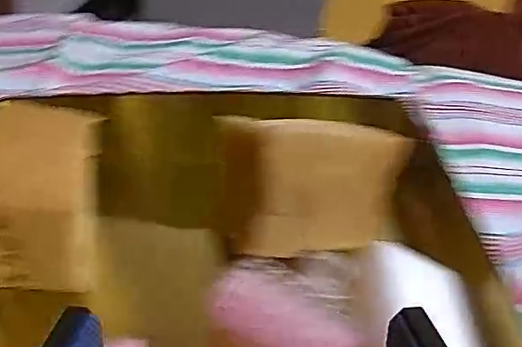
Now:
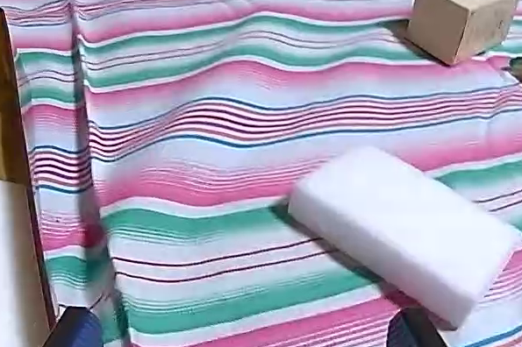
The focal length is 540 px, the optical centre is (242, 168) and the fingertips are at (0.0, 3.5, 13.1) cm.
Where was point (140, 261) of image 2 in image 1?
out of view
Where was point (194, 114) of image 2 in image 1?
out of view
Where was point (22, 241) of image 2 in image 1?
[478, 330]
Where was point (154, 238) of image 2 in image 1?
out of view
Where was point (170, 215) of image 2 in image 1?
out of view
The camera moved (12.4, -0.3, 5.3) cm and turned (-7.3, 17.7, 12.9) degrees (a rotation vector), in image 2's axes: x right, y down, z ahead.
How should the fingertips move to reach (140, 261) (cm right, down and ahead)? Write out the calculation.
Match in image 1: out of view, so can't triangulate
Estimated depth ≈ 21.0 cm
Right of the camera ≈ -4.1 cm
Down from the camera ≈ 3.7 cm
From the fingertips = (right, down, depth) − fingertips = (-4.1, 3.7, 21.0) − (0.0, 3.5, 13.1) = (-4.1, 0.2, 7.9) cm
Would closing now pinch that exact spot? no
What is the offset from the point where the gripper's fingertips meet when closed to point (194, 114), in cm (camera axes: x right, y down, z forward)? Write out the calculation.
Match in image 1: out of view, so can't triangulate
Estimated depth ≈ 28.3 cm
Right of the camera = (x − centre x) × depth ÷ focal length = (194 − 242) × 28.3 ÷ 540 = -2.5 cm
Down from the camera = (y − centre y) × depth ÷ focal length = (114 − 168) × 28.3 ÷ 540 = -2.8 cm
From the fingertips = (right, down, depth) − fingertips = (-2.5, -2.8, 28.3) − (0.0, 3.5, 13.1) = (-2.5, -6.3, 15.2) cm
Would closing now pinch that exact spot? no
